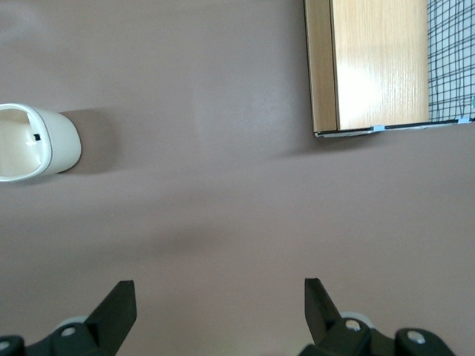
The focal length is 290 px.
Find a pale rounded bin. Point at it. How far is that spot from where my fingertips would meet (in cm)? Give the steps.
Where the fingertips would meet: pixel (222, 276), depth ≈ 15.5 cm
Pale rounded bin: pixel (40, 144), depth ≈ 48.9 cm
Ahead = object depth − fingertip depth = 48.9 − 15.5 = 33.4 cm
Right of the fingertips ≈ -33.6 cm
Down from the fingertips ≈ -11.3 cm
Straight-line distance = √(ahead² + right² + down²) = √(33.4² + (-33.6)² + (-11.3)²) = 48.7 cm
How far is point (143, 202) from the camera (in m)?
0.644
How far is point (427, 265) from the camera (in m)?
0.694
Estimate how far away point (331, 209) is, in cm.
66.4
